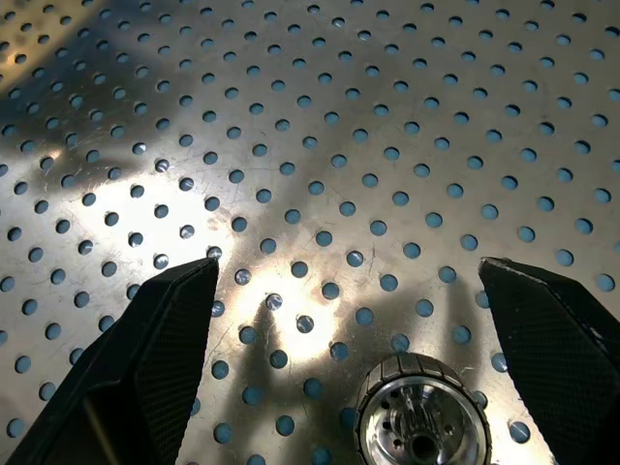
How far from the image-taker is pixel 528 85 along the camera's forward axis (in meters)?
0.159

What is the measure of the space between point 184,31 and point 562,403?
0.657 ft

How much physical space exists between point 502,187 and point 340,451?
110 millimetres

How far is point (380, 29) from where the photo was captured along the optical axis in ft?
0.561

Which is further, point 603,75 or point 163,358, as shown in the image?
point 603,75

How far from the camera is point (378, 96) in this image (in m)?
0.160

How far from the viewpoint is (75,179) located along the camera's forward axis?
0.157 m

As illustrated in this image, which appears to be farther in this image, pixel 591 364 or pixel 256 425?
pixel 256 425

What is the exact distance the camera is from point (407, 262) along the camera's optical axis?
0.137 m

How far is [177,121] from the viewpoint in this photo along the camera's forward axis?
0.163 meters

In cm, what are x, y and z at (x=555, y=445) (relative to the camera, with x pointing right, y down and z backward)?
(4.6, 3.9, -7.0)

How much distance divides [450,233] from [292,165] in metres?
0.067

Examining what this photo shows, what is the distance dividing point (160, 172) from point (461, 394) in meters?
0.134

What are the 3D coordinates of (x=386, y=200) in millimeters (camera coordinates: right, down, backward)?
(31, -12, -145)

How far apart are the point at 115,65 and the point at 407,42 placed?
0.135 m

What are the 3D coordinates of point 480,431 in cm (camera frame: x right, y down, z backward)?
(4.6, 5.2, -9.8)

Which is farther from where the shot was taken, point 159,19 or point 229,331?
point 159,19

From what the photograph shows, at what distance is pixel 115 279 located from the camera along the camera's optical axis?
0.142 m

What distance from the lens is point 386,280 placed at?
13.6 cm

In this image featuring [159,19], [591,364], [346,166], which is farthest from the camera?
[159,19]

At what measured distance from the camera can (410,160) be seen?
5.88 inches

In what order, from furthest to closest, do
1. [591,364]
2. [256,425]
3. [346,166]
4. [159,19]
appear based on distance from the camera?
[159,19], [346,166], [256,425], [591,364]

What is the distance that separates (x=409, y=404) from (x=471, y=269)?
56 mm
